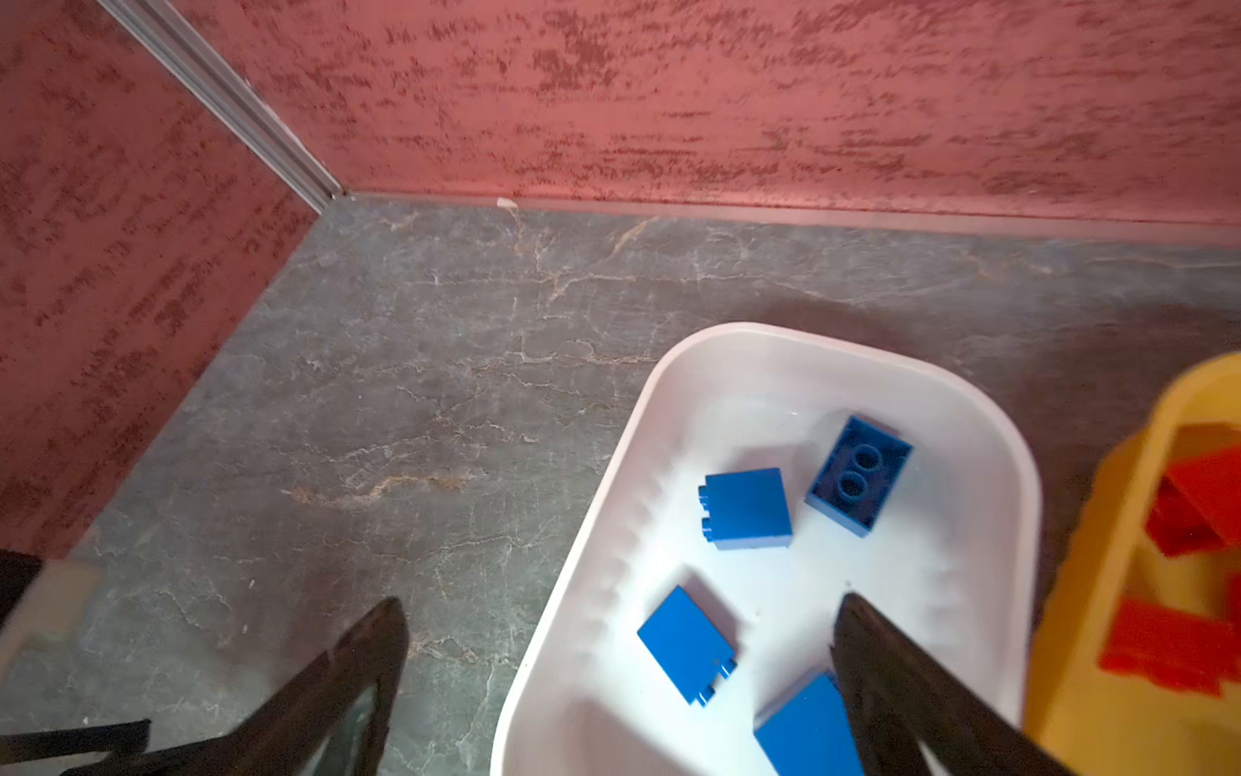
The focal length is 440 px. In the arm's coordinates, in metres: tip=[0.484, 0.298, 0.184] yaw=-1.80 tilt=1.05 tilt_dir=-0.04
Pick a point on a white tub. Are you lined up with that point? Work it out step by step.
White tub: at (671, 376)
Going straight down, the gripper lands at: (700, 647)
Error right in the picture ≈ 0.003 m
Error up in the picture ≈ 0.120 m
Picture right, in the arm's axes = (cos(yaw), sin(yaw)) = (cos(-1.80), sin(-1.80)) = (-0.227, -0.974)
Picture up, in the arm's axes = (-sin(yaw), cos(yaw)) = (0.974, -0.227)
Move = error right × picture right + error up × picture up = 0.003 × (-0.227, -0.974) + 0.120 × (0.974, -0.227) = (0.116, -0.030) m
Target = tip + move = (0.484, 0.298) + (0.116, -0.030) = (0.600, 0.268) m
Distance to move = √(0.116² + (-0.030)²) = 0.120 m
Lined up (within 0.02 m)? 0.120 ≥ 0.02, so no
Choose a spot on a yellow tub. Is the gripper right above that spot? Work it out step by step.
Yellow tub: at (1101, 537)
Going straight down, the gripper lands at: (700, 647)
Error right in the picture ≈ 0.154 m
Error up in the picture ≈ 0.029 m
Picture right, in the arm's axes = (cos(yaw), sin(yaw)) = (cos(-1.80), sin(-1.80)) = (-0.227, -0.974)
Picture up, in the arm's axes = (-sin(yaw), cos(yaw)) = (0.974, -0.227)
Move = error right × picture right + error up × picture up = 0.154 × (-0.227, -0.974) + 0.029 × (0.974, -0.227) = (-0.007, -0.157) m
Target = tip + move = (0.484, 0.298) + (-0.007, -0.157) = (0.477, 0.141) m
Distance to move = √((-0.007)² + (-0.157)²) = 0.157 m
Lined up (within 0.02 m)? 0.157 ≥ 0.02, so no
